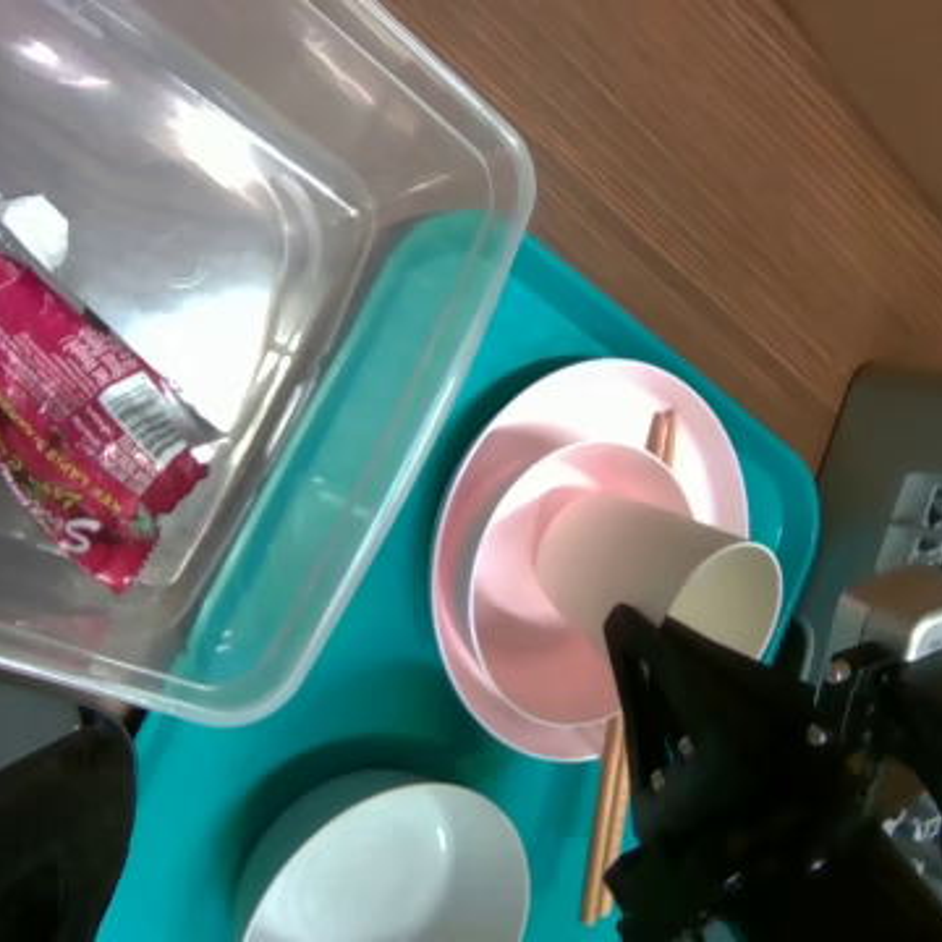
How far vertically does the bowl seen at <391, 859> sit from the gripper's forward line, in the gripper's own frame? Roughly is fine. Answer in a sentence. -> The bowl seen at <391, 859> is 9 in down.
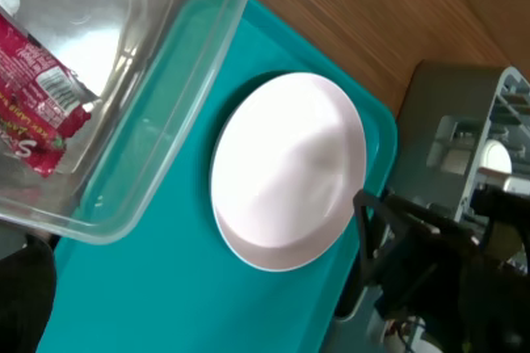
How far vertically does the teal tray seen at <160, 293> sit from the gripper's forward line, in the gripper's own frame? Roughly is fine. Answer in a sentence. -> The teal tray is 8 in down.
